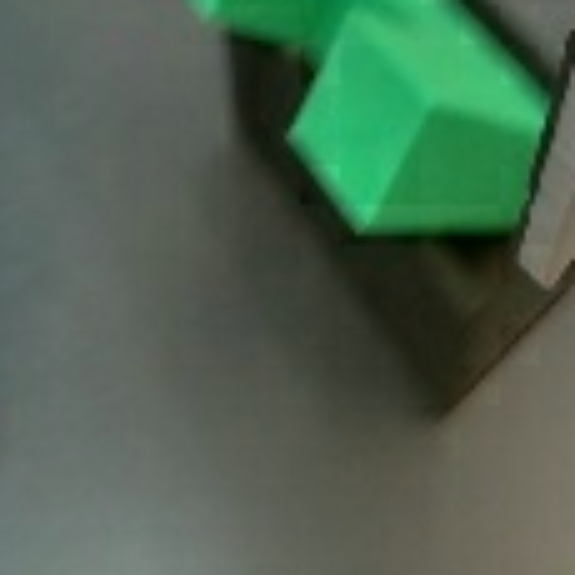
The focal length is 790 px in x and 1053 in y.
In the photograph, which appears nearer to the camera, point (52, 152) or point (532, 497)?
point (532, 497)

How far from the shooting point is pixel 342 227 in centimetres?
25.6

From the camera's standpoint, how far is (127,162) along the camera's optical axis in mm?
294

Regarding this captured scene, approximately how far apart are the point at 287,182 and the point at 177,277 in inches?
1.82

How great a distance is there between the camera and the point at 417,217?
0.684 ft

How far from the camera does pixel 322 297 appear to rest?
269 millimetres

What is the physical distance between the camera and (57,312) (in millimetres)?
268

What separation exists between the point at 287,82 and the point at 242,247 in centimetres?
5.2

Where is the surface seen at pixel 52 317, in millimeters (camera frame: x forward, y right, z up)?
(267, -78, -7)

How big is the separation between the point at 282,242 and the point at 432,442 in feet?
0.244

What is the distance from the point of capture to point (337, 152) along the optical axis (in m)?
0.197

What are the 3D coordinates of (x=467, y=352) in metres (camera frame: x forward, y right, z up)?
(0.228, 0.053, -0.014)

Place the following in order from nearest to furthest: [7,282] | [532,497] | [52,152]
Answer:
[532,497] < [7,282] < [52,152]

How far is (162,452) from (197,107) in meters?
0.107

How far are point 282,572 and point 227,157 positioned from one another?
118 mm

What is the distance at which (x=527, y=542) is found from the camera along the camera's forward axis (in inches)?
9.18

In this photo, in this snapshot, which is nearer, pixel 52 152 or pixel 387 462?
pixel 387 462

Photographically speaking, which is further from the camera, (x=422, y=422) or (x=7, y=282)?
(x=7, y=282)

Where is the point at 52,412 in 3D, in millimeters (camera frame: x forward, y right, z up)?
(253, -74, -29)

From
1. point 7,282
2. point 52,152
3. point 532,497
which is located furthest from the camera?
point 52,152

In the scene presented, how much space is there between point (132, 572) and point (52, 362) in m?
0.061

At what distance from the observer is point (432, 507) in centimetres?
23.9

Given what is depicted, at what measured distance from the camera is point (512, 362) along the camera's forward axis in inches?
10.14
